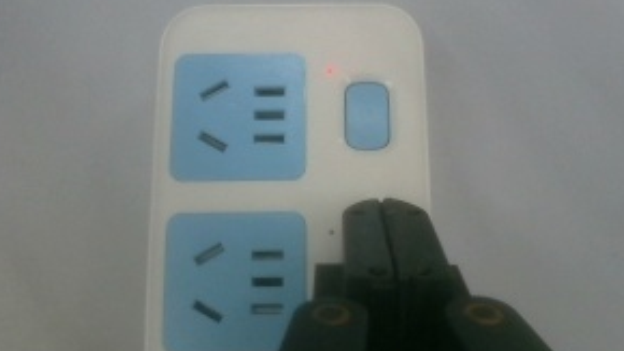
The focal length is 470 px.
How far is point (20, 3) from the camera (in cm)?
15.5
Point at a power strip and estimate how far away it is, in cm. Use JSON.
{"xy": [291, 97], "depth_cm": 12.1}
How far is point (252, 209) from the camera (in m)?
0.116
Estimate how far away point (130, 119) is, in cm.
15.0
